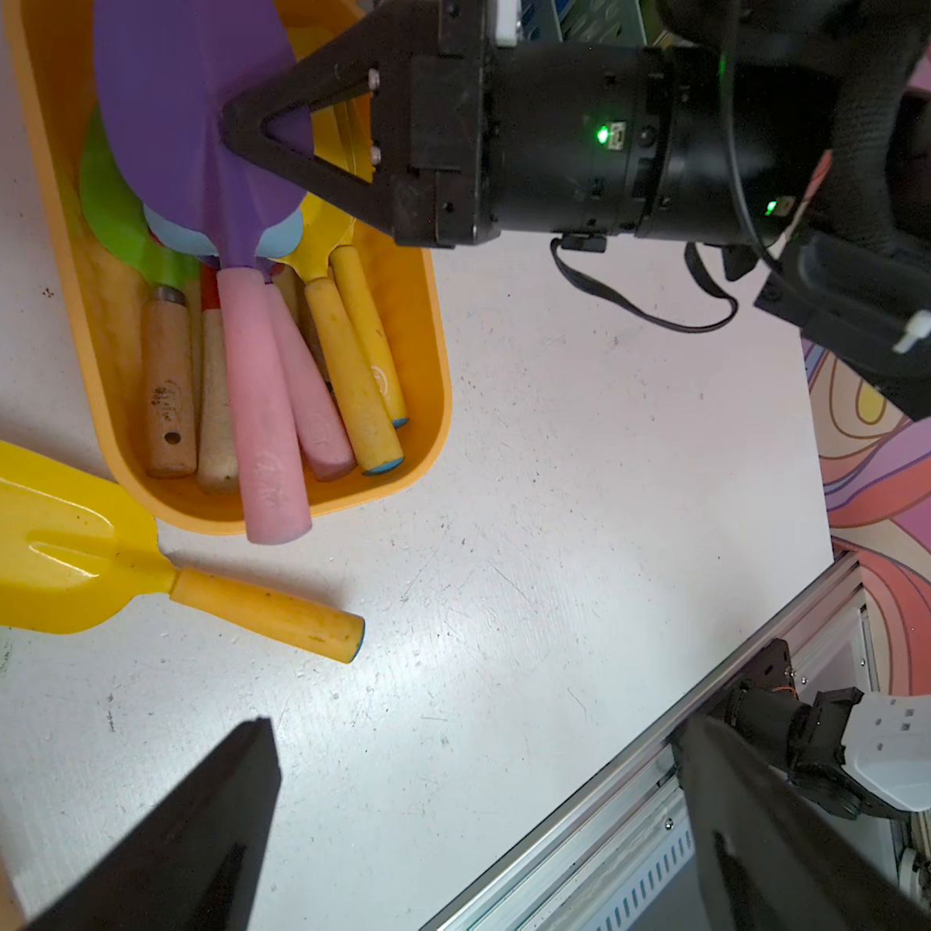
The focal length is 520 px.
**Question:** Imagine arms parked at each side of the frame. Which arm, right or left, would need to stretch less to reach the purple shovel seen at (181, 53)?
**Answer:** Left.

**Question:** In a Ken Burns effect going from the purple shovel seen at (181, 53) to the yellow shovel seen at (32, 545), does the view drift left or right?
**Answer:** Left.

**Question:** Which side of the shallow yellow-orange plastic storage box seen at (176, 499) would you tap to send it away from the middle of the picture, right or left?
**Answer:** Right.

